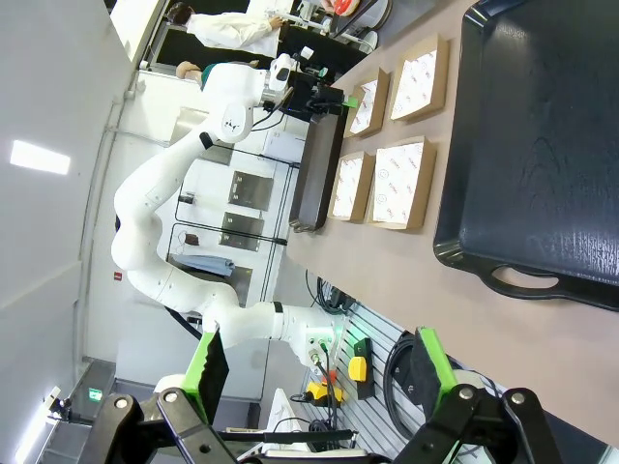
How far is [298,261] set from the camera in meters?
1.02

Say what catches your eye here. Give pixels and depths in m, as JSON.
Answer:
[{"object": "boxes", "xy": [397, 185], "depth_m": 0.565}, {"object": "black tray", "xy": [542, 145], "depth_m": 0.306}]

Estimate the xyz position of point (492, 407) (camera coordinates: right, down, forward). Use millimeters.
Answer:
(53, 50, 86)

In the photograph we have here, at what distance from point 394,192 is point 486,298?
265mm

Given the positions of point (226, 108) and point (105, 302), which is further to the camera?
point (105, 302)

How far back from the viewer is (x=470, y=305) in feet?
1.23

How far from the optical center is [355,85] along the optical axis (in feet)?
2.81

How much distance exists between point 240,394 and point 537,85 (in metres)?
4.68

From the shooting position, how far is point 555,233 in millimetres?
279

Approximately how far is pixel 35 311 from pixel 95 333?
1393 millimetres

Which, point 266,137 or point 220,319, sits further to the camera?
point 266,137

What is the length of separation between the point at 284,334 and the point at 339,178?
482 mm

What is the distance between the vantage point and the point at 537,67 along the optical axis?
1.025ft

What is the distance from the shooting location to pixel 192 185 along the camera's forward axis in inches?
149.73

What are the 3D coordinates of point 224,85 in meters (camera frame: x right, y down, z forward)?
(-0.194, -0.336, 0.697)

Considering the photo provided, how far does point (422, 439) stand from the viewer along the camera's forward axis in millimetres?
73

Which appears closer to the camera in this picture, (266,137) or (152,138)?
(152,138)

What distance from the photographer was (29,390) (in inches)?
80.24
